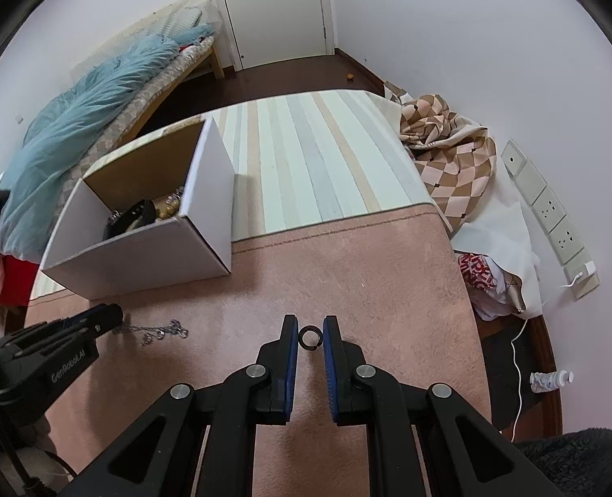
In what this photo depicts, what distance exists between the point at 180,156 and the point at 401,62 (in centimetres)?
120.6

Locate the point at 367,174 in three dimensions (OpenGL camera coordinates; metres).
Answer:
(0.057, 0.069, -0.220)

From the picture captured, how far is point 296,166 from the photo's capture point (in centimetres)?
23.5

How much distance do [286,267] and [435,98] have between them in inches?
28.48

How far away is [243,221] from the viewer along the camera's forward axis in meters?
0.205

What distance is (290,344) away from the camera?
0.095 m

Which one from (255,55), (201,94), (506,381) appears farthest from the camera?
(255,55)

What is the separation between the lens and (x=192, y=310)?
0.549 ft

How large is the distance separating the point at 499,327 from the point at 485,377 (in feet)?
1.827

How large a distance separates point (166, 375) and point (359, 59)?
199.4 centimetres

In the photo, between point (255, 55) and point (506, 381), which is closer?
point (506, 381)

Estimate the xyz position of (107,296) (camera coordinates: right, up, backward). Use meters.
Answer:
(-0.193, -0.044, -0.180)

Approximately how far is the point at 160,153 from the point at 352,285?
0.696 ft

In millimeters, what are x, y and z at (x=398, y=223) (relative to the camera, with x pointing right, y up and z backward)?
(74, 20, -188)

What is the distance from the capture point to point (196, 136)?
0.195 meters

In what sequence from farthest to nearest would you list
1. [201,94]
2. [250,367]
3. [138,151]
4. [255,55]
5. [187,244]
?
[255,55], [201,94], [138,151], [187,244], [250,367]

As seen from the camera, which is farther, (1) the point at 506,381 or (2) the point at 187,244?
(1) the point at 506,381

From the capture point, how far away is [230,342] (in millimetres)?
152

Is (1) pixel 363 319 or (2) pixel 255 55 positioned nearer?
(1) pixel 363 319

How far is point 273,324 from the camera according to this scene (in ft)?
0.513

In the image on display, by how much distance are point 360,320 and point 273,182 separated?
0.146m

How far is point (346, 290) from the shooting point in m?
0.163

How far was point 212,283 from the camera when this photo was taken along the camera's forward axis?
17.8cm
